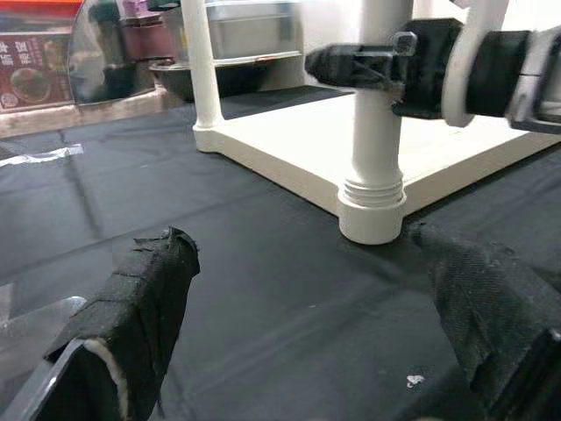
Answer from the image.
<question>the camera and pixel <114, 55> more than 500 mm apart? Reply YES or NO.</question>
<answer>YES</answer>
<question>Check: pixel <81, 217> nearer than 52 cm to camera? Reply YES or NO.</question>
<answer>YES</answer>
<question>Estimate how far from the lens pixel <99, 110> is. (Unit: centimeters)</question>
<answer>107.4</answer>
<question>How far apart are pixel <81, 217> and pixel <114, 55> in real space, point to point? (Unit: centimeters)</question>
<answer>92.5</answer>
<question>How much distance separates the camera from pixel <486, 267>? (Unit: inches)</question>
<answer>2.9</answer>
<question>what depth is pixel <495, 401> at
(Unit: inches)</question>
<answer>2.6</answer>
